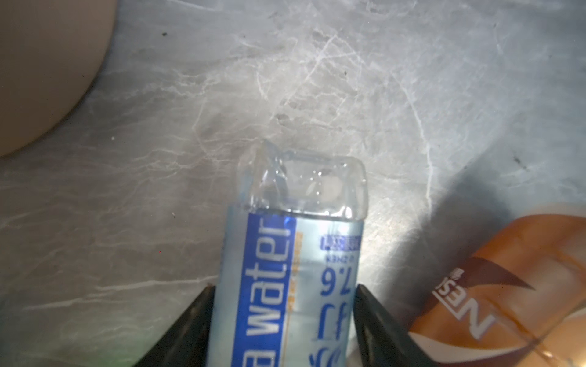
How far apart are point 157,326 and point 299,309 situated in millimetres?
106

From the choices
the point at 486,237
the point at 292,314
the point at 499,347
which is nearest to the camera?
the point at 292,314

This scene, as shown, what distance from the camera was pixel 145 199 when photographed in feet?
0.39

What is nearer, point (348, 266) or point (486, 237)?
point (348, 266)

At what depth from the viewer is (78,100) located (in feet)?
0.37

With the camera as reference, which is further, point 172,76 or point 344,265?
point 172,76

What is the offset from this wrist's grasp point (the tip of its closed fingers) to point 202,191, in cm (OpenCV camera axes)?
(-4.9, -4.5, 2.7)

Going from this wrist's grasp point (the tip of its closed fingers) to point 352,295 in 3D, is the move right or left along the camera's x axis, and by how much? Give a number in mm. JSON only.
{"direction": "right", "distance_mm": 26}

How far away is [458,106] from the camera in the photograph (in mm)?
132

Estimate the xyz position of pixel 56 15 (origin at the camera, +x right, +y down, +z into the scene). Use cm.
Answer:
(-9.6, -6.5, 8.6)

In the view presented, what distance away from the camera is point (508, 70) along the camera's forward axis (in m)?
0.13

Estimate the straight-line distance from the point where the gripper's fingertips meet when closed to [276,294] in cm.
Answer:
3.3

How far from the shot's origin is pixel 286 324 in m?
0.07

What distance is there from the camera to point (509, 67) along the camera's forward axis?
13.4cm

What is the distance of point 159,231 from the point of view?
12.0 centimetres

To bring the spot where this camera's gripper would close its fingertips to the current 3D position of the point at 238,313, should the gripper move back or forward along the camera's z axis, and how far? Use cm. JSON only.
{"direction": "back", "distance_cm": 2.9}

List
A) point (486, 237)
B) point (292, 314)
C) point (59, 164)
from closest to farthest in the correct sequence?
1. point (292, 314)
2. point (59, 164)
3. point (486, 237)

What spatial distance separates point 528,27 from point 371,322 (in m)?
0.20

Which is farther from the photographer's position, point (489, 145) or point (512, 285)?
point (489, 145)

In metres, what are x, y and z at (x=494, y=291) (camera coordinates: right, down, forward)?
(0.099, 0.049, 0.097)

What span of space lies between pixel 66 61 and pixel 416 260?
0.709 feet

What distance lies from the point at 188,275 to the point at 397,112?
15.8cm

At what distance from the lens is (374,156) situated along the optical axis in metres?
0.13

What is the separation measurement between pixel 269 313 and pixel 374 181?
97mm

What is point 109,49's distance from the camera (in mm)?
115

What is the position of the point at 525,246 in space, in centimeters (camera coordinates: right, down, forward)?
(11.7, 3.0, 10.0)

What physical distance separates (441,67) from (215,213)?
16.5 centimetres
